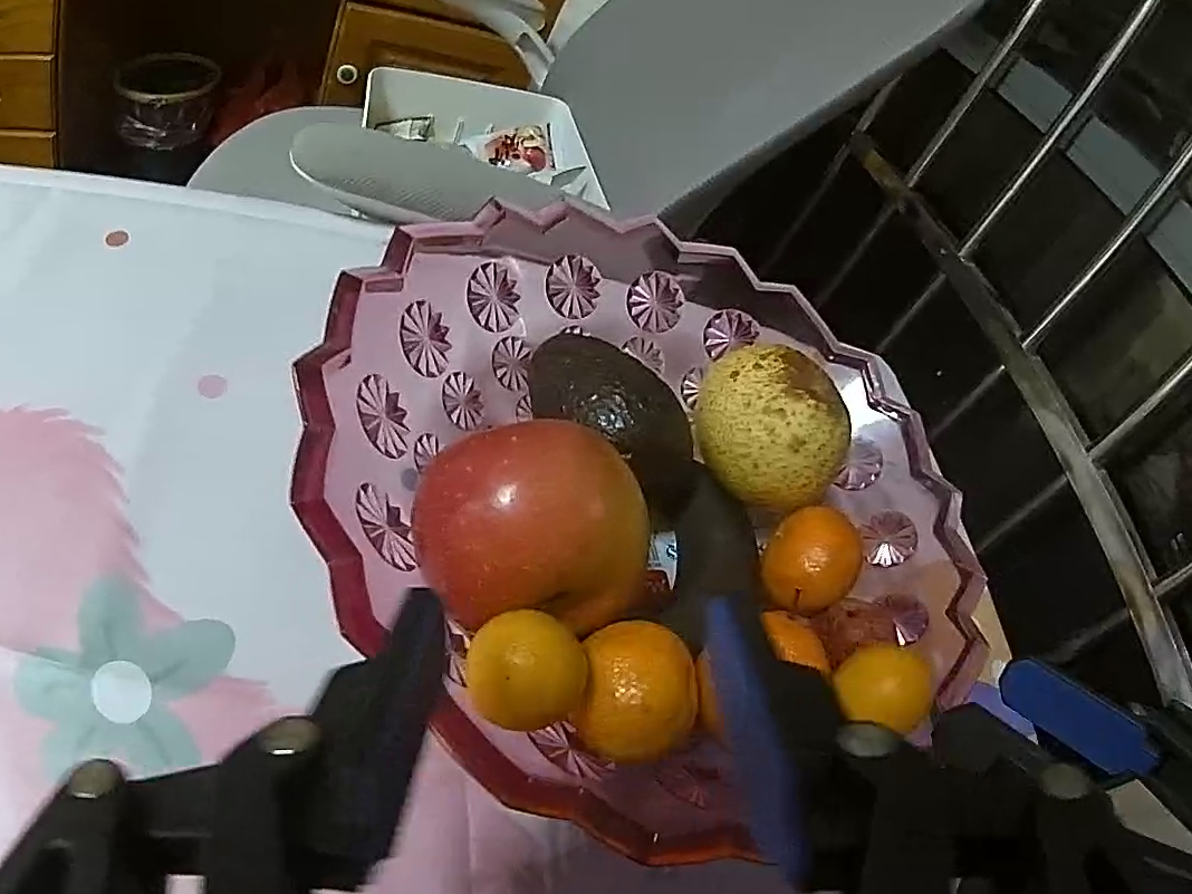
which one closer to camera, the dark avocado or the orange? The orange is in front.
Distance between the dark avocado at x=606, y=403 and the red apple at x=527, y=525 please
Give it in inches. A rough figure will do. Straight line: 4 inches.
Not the pixel distance, the real one: how far is the orange at x=527, y=672 from the grey office chair at x=772, y=13, in inches? A rough figure will do. approx 22 inches
5 inches of clearance, enough for the yellow pear? True or false? true
